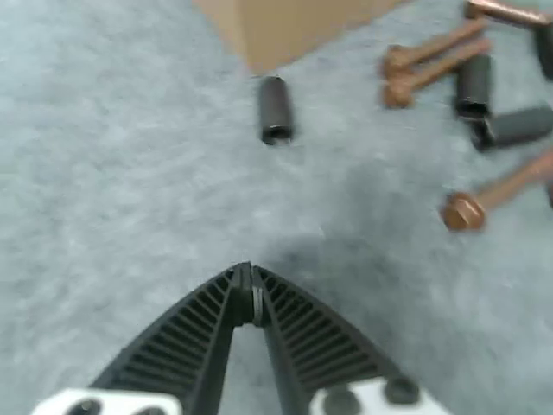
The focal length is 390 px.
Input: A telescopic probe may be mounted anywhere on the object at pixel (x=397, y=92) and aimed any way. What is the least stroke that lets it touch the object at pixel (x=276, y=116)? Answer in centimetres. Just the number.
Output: 5.1
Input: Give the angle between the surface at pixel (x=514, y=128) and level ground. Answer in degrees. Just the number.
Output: 34
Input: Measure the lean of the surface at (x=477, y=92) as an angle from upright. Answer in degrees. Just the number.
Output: 76
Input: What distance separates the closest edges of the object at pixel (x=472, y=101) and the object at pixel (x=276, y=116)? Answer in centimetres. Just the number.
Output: 8.4
